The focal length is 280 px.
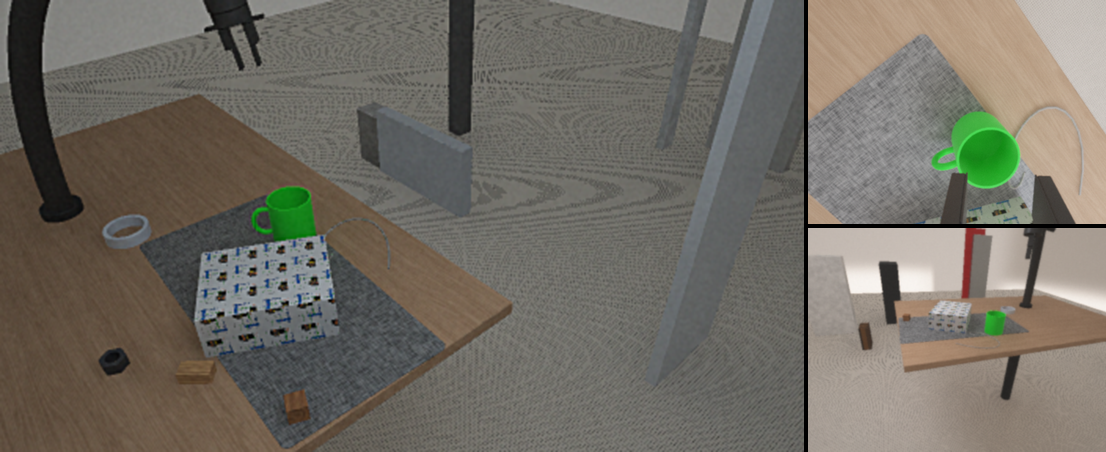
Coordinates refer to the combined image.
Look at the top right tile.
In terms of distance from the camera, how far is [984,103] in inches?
18.08

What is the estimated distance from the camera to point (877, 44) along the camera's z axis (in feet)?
1.386

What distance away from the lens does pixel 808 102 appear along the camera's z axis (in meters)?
0.433

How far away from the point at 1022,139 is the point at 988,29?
0.196 metres

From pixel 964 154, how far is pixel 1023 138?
0.106 meters

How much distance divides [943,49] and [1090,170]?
1.158 feet

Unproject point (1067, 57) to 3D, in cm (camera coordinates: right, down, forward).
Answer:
(55.2, -27.3, 134.9)

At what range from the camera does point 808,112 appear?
0.437 metres

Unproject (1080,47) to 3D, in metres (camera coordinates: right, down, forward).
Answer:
(0.618, -0.324, 1.343)

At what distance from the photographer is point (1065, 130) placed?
1.590 ft

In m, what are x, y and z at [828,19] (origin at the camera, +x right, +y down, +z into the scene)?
(-0.184, -0.133, 0.409)

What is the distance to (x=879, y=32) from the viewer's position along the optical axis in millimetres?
419

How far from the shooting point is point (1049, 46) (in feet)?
4.357

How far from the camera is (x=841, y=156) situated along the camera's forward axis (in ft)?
1.493

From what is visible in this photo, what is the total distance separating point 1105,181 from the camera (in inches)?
20.38
